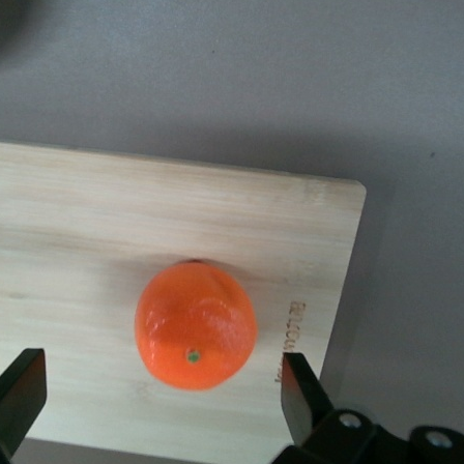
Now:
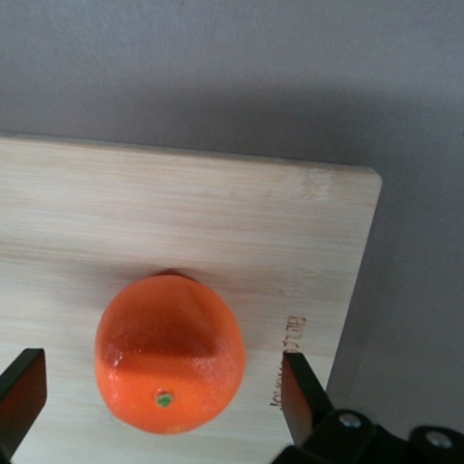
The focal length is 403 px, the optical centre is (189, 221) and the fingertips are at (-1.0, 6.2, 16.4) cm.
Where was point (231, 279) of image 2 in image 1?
[245, 268]
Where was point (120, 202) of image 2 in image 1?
[158, 203]
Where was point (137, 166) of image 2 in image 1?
[173, 174]
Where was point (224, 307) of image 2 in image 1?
[240, 288]
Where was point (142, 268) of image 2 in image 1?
[173, 258]
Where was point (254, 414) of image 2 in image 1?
[261, 390]
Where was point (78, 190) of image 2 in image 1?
[125, 192]
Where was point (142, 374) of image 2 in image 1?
[175, 337]
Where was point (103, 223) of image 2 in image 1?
[143, 220]
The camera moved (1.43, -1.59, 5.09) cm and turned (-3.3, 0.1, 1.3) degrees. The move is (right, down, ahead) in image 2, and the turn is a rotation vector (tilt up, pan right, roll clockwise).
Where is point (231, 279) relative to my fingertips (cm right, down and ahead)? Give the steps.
Match in image 1: (245, 268)
Lens distortion: small
Corrected for the turn = (245, 268) rotated by (3.3, -0.1, -1.3) degrees = (245, 243)
Shift in y = 243 − 279 = -36 px
Pixels from centre = 243 − 221 = 22 px
Depth = (focal length × move down − pixels from centre × move ahead) / shift = (403 × (-1.59) − 22 × 5.09) / (-36) = (-640.77 − 111.98) / (-36) = -752.75 / (-36) = 20.9 cm
Right of the camera = (x − centre x) × depth / focal length = (231 − 189) × 20.9 / 403 = 2.2 cm
Down from the camera = (y − centre y) × depth / focal length = (279 − 221) × 20.9 / 403 = 3.0 cm
Offset = (right, down, depth) − fingertips = (2.2, 3.0, 20.9) − (-1.0, 6.2, 16.4) = (3.2, -3.2, 4.5) cm
Between the fingers? no
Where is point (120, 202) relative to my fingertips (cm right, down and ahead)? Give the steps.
Match in image 1: (158, 203)
Lens distortion: small
Corrected for the turn = (158, 203) rotated by (3.3, -0.1, -1.3) degrees = (156, 180)
Shift in x = 156 − 120 = 36 px
Pixels from centre = 156 − 189 = -33 px
Depth = (focal length × move right − pixels from centre × move ahead) / shift = (403 × 1.43 − (-33) × 5.09) / 36 = (576.29 − (-167.97)) / 36 = 744.26 / 36 = 20.7 cm
Right of the camera = (x − centre x) × depth / focal length = (120 − 189) × 20.7 / 403 = -3.5 cm
Down from the camera = (y − centre y) × depth / focal length = (202 − 221) × 20.7 / 403 = -1.0 cm
Offset = (right, down, depth) − fingertips = (-3.5, -1.0, 20.7) − (-1.0, 6.2, 16.4) = (-2.5, -7.2, 4.3) cm
Between the fingers? no
